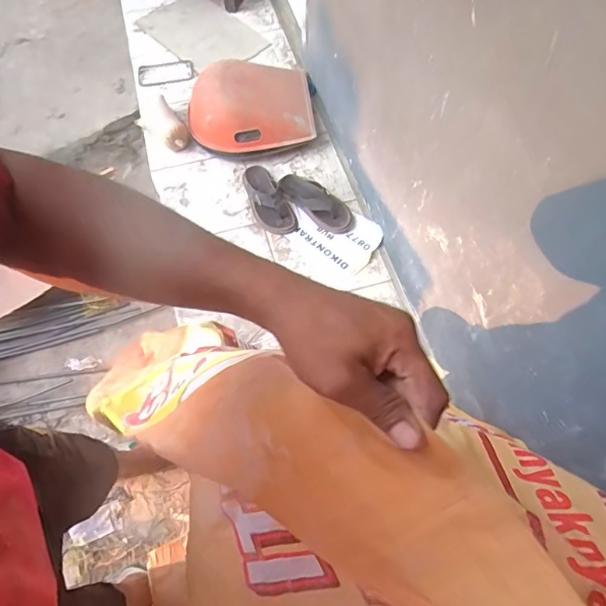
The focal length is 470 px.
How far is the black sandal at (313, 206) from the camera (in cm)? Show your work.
Endpoints: (284, 176), (350, 229)
Actual size ≈ 25.9 cm
Size in the image = √((350 - 284)² + (229 - 176)²) = 85 px
Depth = focal length × actual size / size in the image = 470 × 25.9 / 85 = 143.2 cm
